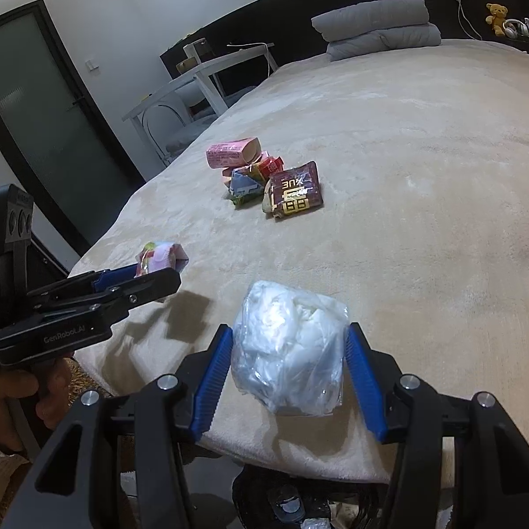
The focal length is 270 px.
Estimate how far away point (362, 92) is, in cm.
47.1
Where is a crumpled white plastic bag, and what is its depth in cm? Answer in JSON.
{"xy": [289, 351], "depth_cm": 9.2}
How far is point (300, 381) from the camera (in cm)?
9.2
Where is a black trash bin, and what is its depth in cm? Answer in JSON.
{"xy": [254, 497], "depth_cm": 36.8}
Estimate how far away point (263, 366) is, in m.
0.094
